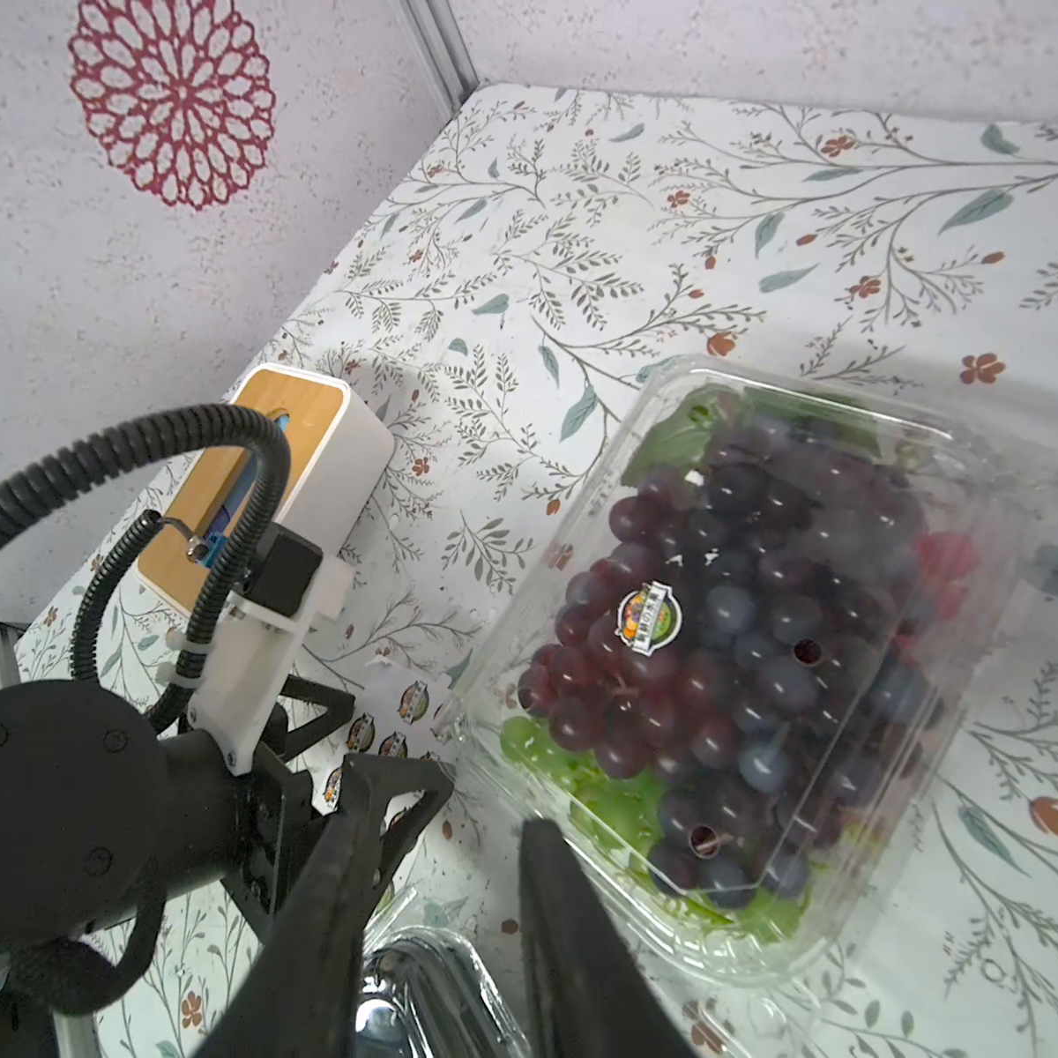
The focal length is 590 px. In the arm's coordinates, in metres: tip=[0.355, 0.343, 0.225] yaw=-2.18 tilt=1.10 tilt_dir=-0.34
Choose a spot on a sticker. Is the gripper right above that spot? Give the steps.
Sticker: pixel (651, 619)
Where the gripper would land: (654, 899)
Offset right in the image ≈ 0.024 m
Offset up in the image ≈ 0.078 m
Image right, in the arm's axes = (cos(yaw), sin(yaw)) = (cos(-2.18), sin(-2.18)) = (-0.572, -0.820)
Image up, in the arm's axes = (-sin(yaw), cos(yaw)) = (0.820, -0.572)
Move = offset right · image right + offset up · image up = 0.024 · (-0.572, -0.820) + 0.078 · (0.820, -0.572) = (0.050, -0.064) m
Target = tip + move = (0.355, 0.343) + (0.050, -0.064) = (0.405, 0.279) m
Length of the move = √(0.050² + (-0.064)²) = 0.081 m
Lined up (within 0.02 m)? 0.081 ≥ 0.02, so no
